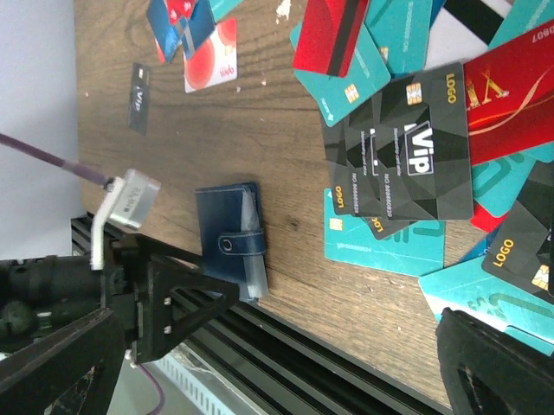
**The card holder at 229,209, left or right of the fingertips, and how much?**
left by 0.045 metres

